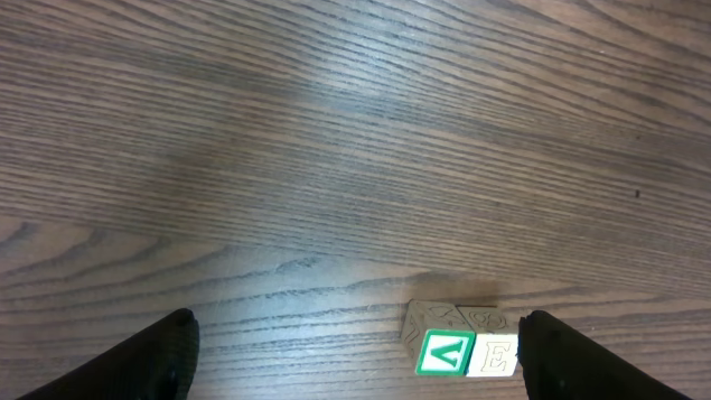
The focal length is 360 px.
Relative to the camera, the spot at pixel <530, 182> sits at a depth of 21.5 cm.
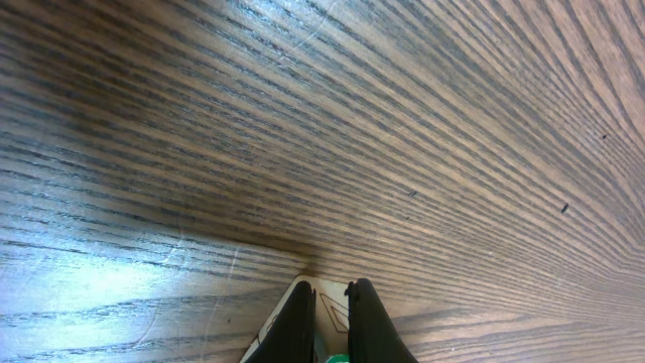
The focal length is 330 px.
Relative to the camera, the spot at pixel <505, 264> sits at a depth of 16.1 cm.
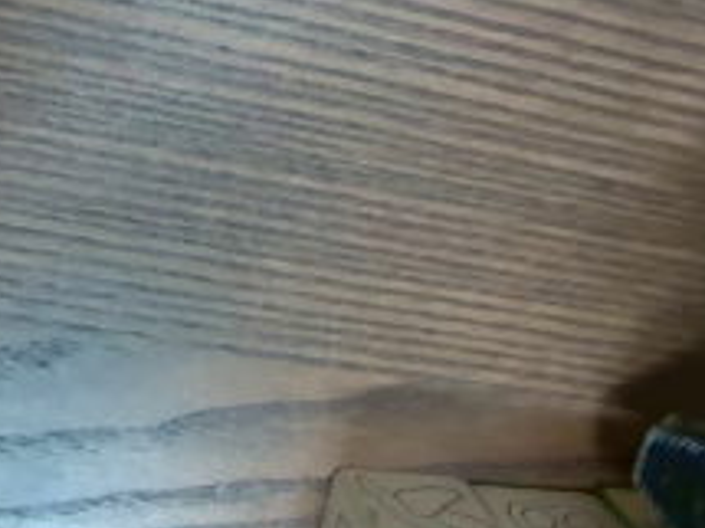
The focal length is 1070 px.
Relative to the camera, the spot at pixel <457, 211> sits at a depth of 21.6 cm.
